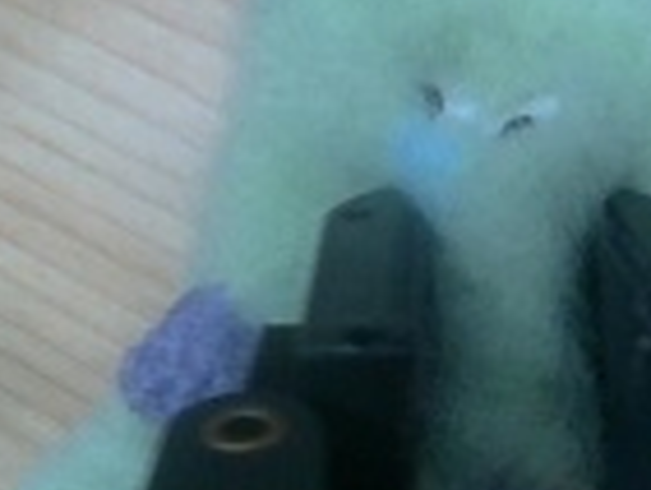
Please compute the straight-line distance between the green glove @ (537, 113) and the point at (205, 422).
Answer: ~47 millimetres
Farther one, the point at (376, 395) or the point at (399, 53)?
Answer: the point at (399, 53)
From this vantage point, how far off is the green glove @ (537, 113)?
Answer: ~97 millimetres
How far away from the viewer does the point at (422, 30) sit?
Answer: ~99 millimetres
Give the depth of the point at (2, 265) relative to the camera.
Answer: ~160 millimetres
Could you tell me how far apart the point at (399, 53) and the point at (376, 395) really are?
Answer: ~41 millimetres
Camera distance of the point at (126, 25)?
Answer: ~177 millimetres
